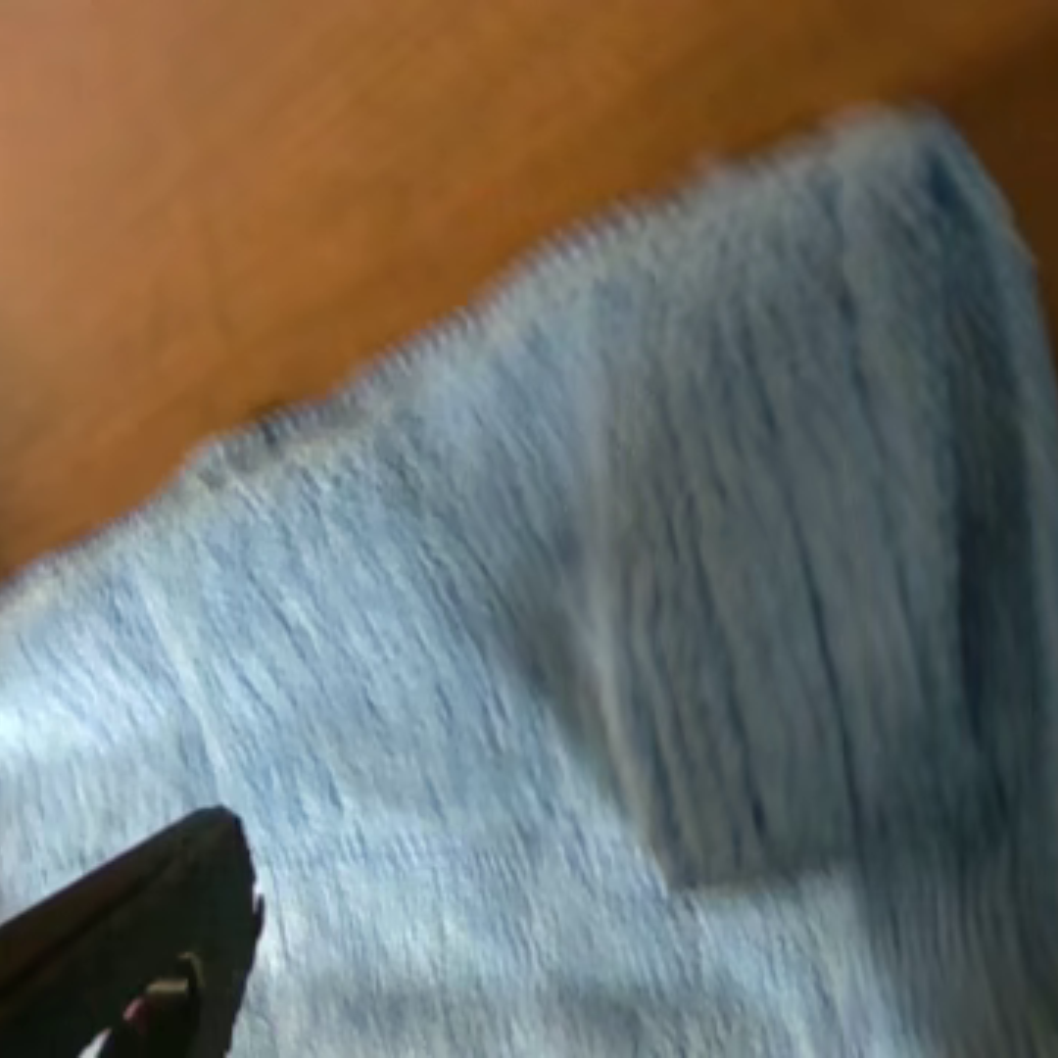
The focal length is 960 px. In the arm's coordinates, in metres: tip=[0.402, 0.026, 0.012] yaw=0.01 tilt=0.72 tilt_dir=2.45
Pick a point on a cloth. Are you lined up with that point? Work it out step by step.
Cloth: at (586, 621)
Spot straight below the gripper: (727, 832)
Error right in the picture ≈ -0.020 m
Error up in the picture ≈ 0.023 m
Picture right, in the arm's axes = (cos(yaw), sin(yaw)) = (cos(0.01), sin(0.01)) = (1.000, 0.010)
Picture up, in the arm's axes = (-sin(yaw), cos(yaw)) = (-0.010, 1.000)
Move = error right × picture right + error up × picture up = -0.020 × (1.000, 0.010) + 0.023 × (-0.010, 1.000) = (-0.020, 0.023) m
New position = tip + move = (0.402, 0.026) + (-0.020, 0.023) = (0.382, 0.049) m
Distance to move = √((-0.020)² + 0.023²) = 0.030 m
Lined up (within 0.02 m)? 0.030 ≥ 0.02, so no
